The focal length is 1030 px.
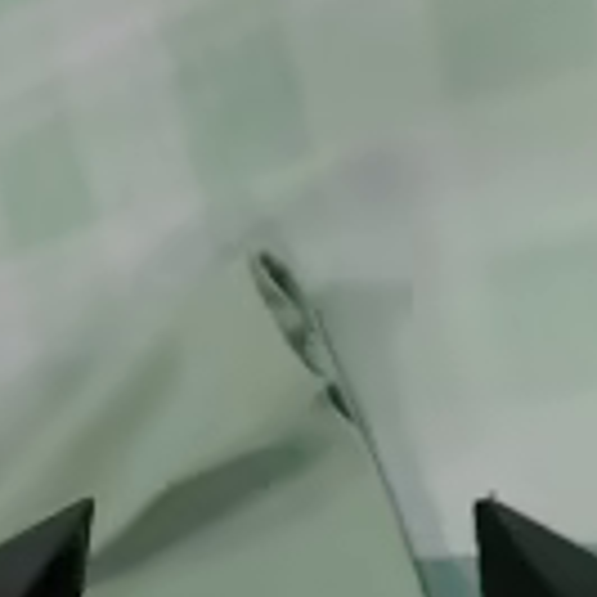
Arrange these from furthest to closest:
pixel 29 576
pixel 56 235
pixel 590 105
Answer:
pixel 56 235
pixel 590 105
pixel 29 576

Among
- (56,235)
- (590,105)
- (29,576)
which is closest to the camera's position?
(29,576)

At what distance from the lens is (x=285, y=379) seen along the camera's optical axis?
0.301 meters

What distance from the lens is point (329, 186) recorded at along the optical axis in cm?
29.0

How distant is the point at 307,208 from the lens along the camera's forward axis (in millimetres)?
294

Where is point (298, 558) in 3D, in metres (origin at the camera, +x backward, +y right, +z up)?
(-0.311, 0.000, -0.079)

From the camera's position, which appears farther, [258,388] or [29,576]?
[258,388]

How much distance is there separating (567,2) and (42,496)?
0.231 meters

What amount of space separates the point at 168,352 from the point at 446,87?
120mm

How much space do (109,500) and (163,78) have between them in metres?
0.140

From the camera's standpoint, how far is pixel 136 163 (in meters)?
0.322

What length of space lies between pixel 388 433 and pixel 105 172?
0.405 ft

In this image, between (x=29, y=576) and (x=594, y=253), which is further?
(x=594, y=253)

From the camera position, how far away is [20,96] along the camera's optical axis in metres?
0.343

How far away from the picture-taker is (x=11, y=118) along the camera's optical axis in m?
0.346

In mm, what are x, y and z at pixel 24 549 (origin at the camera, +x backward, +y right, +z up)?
(-164, -44, -41)

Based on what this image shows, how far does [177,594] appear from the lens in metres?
0.342

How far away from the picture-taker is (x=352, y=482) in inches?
11.78

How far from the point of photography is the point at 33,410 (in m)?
0.357

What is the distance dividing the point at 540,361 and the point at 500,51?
0.260 feet

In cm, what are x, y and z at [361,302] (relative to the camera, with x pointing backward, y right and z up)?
(-28.9, 1.8, -0.1)

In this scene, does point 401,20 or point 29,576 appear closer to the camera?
point 29,576

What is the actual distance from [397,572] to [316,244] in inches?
3.82
